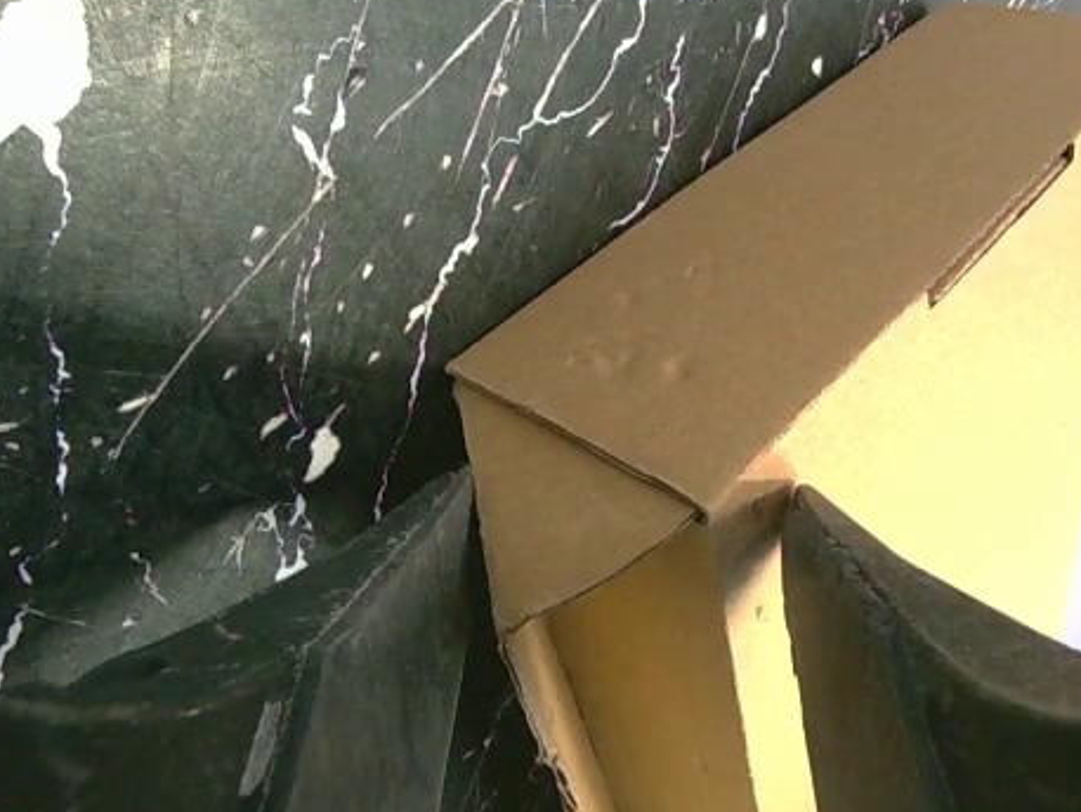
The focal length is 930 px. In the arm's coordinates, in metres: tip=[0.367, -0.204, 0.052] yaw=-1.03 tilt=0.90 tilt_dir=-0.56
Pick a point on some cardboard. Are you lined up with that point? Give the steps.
Cardboard: pixel (869, 315)
Spot straight below the gripper: (622, 503)
Gap right in the picture ≈ 0.040 m
Gap up in the picture ≈ 0.025 m
Picture right, in the arm's axes = (cos(yaw), sin(yaw)) = (cos(-1.03), sin(-1.03)) = (0.515, -0.857)
Picture up, in the arm's axes = (-sin(yaw), cos(yaw)) = (0.857, 0.515)
Move = gap right · picture right + gap up · picture up = 0.040 · (0.515, -0.857) + 0.025 · (0.857, 0.515) = (0.042, -0.021) m
Goal = tip + move = (0.367, -0.204) + (0.042, -0.021) = (0.409, -0.225) m
Length of the move = √(0.042² + (-0.021)²) = 0.047 m
Lined up (within 0.02 m)? 0.047 ≥ 0.02, so no
